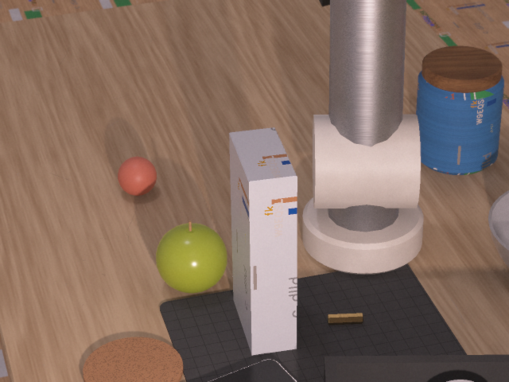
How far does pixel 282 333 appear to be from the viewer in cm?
123.1

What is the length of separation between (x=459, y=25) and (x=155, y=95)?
216.3 centimetres

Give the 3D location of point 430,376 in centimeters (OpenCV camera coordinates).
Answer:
(13.9, 14.7, 111.5)

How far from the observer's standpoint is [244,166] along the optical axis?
3.814 ft

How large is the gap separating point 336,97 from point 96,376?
0.332m

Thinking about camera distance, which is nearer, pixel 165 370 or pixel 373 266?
pixel 165 370

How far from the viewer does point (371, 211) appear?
52.22 inches

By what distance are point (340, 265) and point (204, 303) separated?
0.135 m

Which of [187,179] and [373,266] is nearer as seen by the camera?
[373,266]

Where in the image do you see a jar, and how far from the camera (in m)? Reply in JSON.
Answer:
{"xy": [460, 109], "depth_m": 1.445}

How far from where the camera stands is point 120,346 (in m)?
1.244

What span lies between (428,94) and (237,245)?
325 millimetres

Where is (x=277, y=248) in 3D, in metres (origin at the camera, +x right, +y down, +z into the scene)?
(0.020, 0.048, 1.183)

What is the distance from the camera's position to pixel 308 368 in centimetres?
122.2

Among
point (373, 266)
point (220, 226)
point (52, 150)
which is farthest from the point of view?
point (52, 150)

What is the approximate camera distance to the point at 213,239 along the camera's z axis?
4.245 ft

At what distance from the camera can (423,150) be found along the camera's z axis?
1.495 metres

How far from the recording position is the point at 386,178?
1296 mm
